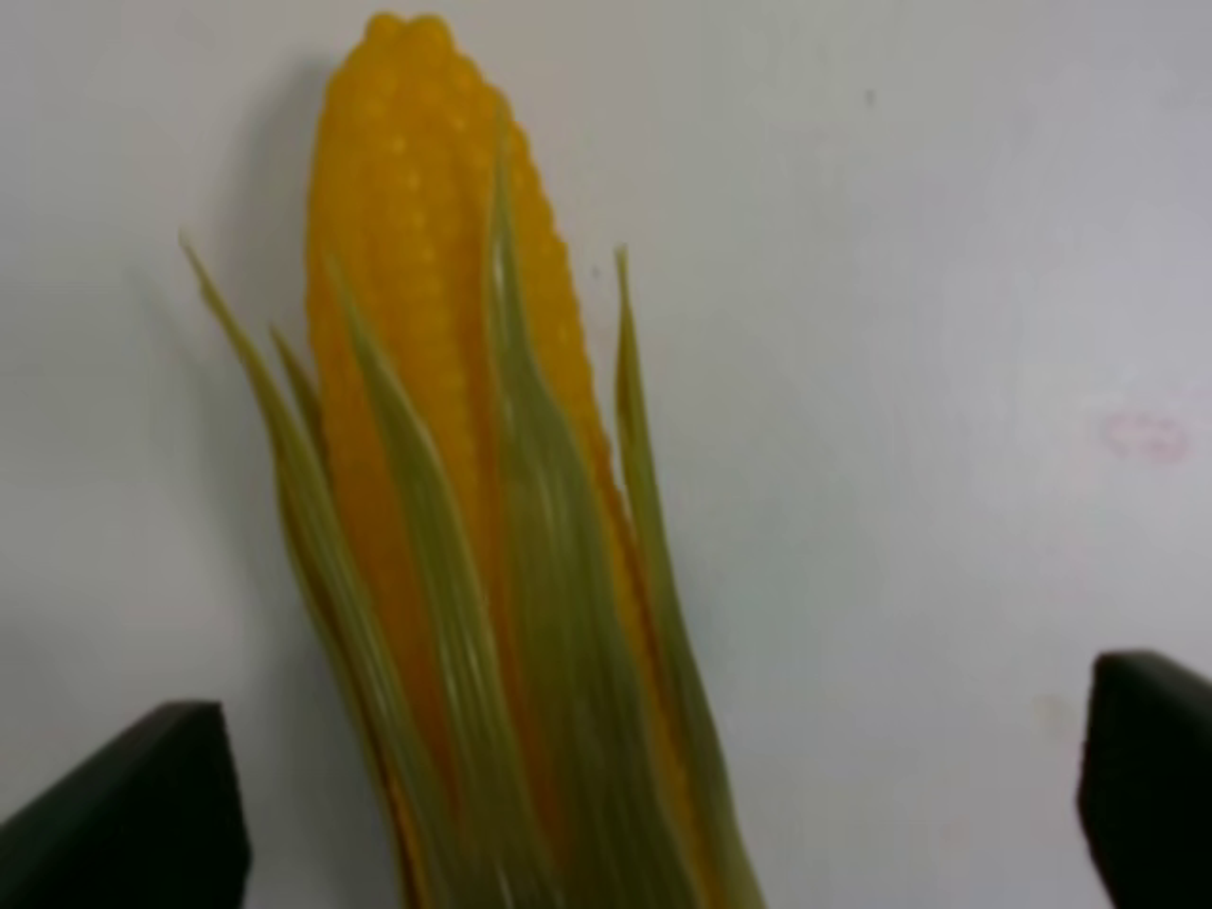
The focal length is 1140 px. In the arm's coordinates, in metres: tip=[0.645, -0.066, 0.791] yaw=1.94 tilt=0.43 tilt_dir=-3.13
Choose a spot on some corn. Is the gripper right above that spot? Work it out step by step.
Corn: at (481, 550)
Going straight down, the gripper lands at: (625, 711)
Offset right in the image ≈ -0.017 m
Offset up in the image ≈ 0.020 m
Image right, in the arm's axes = (cos(yaw), sin(yaw)) = (cos(1.94), sin(1.94)) = (-0.361, 0.933)
Image up, in the arm's axes = (-sin(yaw), cos(yaw)) = (-0.933, -0.361)
Move = offset right * image right + offset up * image up = -0.017 * (-0.361, 0.933) + 0.020 * (-0.933, -0.361) = (-0.013, -0.023) m
New position = tip + move = (0.645, -0.066) + (-0.013, -0.023) = (0.632, -0.089) m
Distance to move = sqrt((-0.013)^2 + (-0.023)^2) = 0.026 m
Lined up (within 0.02 m)? 0.026 >= 0.02, so no
